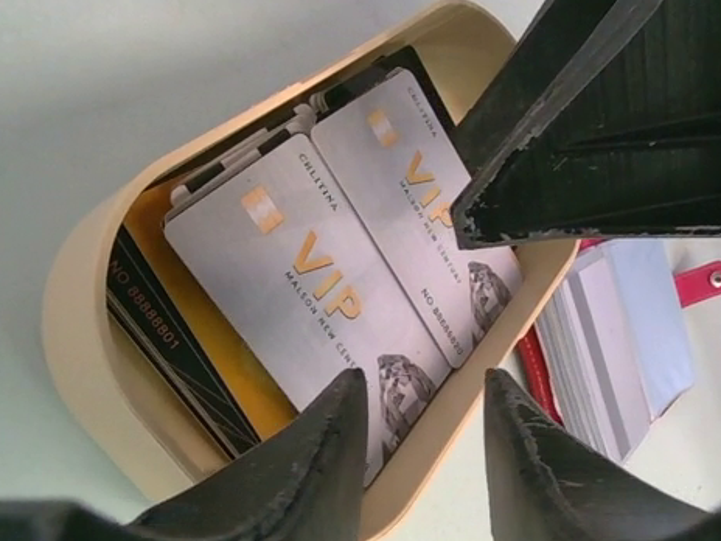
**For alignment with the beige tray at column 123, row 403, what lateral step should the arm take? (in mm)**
left by 56 millimetres

